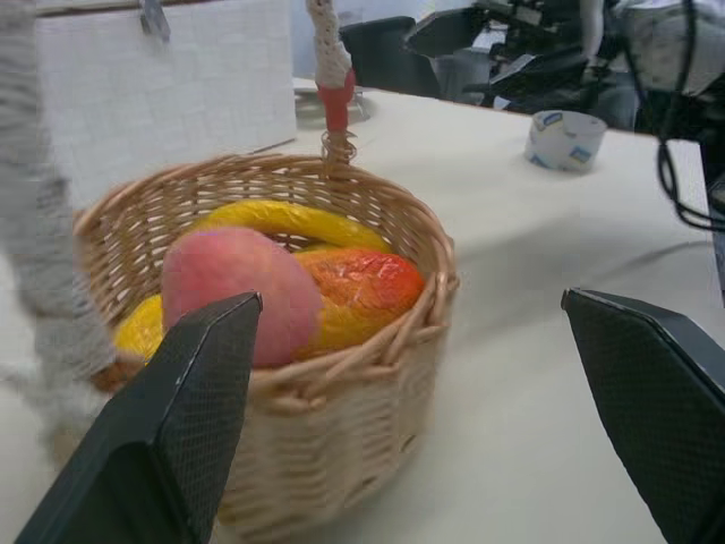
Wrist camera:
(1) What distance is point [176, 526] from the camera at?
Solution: Point [176, 526] sits about 62 mm away.
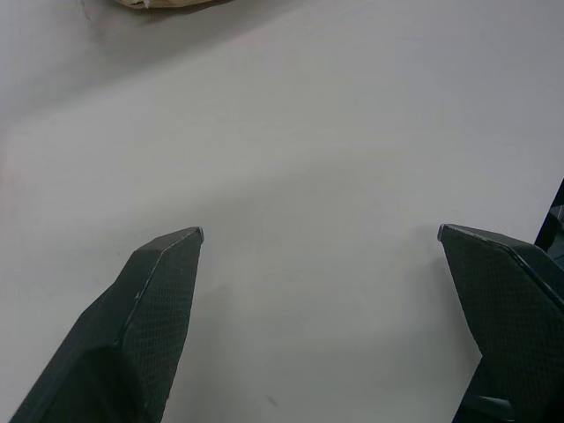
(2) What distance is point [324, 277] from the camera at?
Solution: Point [324, 277] sits about 111 mm away.
